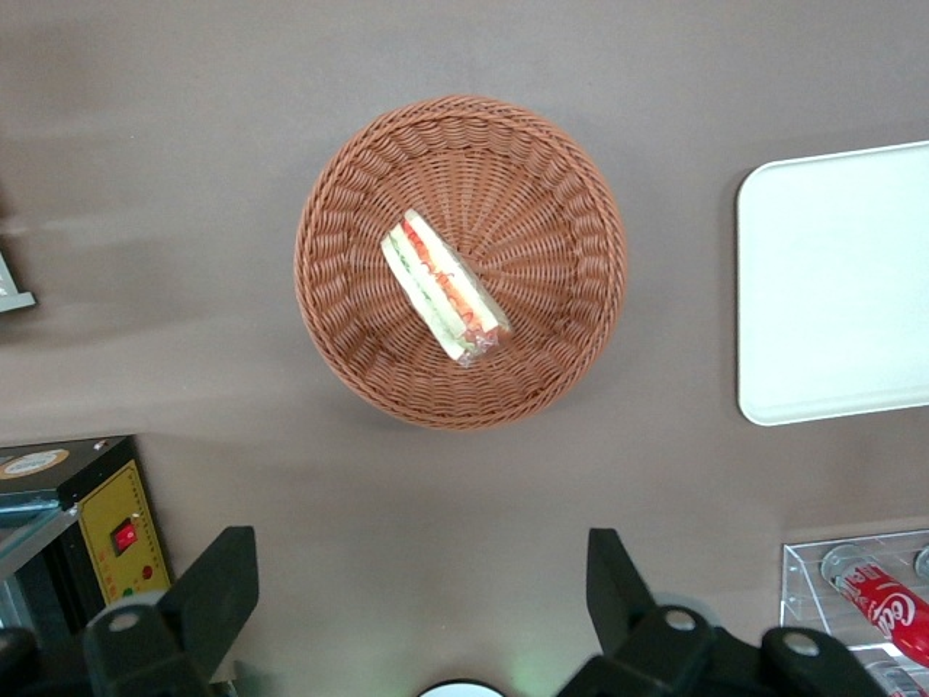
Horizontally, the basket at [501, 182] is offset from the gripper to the right.
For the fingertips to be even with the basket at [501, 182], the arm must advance 38.2 cm.
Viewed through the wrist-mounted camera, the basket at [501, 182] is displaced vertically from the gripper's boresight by 15.0 cm up.
